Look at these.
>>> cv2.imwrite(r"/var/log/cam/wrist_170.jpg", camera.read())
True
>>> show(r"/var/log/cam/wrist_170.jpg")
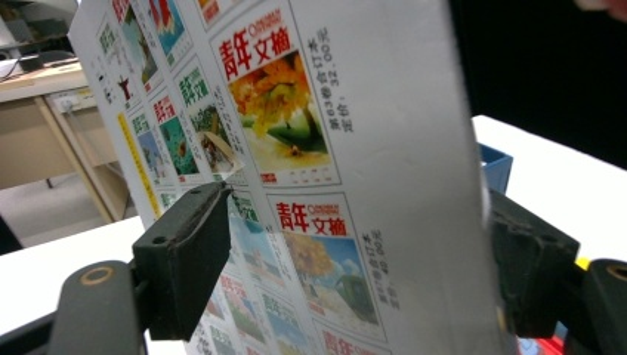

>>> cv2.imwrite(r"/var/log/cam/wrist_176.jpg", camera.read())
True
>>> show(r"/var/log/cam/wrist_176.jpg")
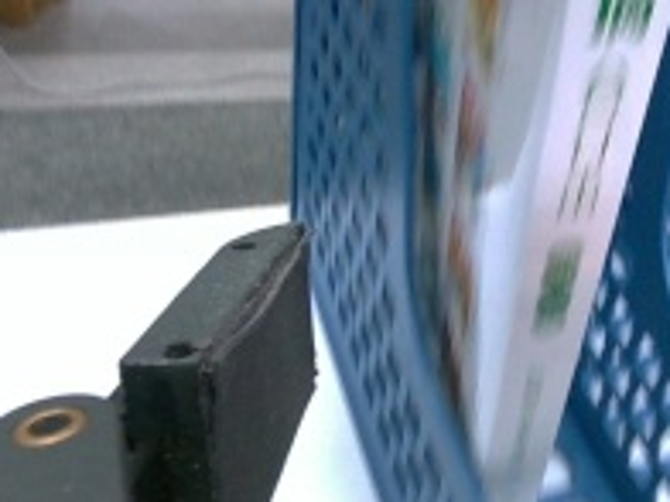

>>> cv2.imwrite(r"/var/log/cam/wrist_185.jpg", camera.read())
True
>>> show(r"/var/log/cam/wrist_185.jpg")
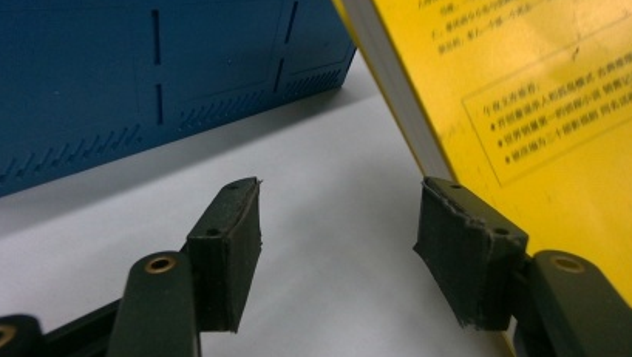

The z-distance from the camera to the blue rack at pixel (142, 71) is 0.152 meters.
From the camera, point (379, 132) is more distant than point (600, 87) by 0.136 meters.
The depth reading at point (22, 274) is 0.128 meters.
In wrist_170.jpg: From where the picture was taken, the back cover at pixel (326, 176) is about 0.089 meters away.
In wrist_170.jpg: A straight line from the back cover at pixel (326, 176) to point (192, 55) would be 0.066 meters long.
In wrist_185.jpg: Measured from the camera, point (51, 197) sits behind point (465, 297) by 0.073 meters.
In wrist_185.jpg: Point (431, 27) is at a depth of 0.123 meters.
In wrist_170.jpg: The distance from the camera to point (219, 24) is 0.097 meters.
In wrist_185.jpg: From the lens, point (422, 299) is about 0.173 meters away.
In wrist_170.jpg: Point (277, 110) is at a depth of 0.093 meters.
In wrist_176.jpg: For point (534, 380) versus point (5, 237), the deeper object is point (5, 237).
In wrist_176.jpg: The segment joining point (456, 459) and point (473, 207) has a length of 0.067 meters.
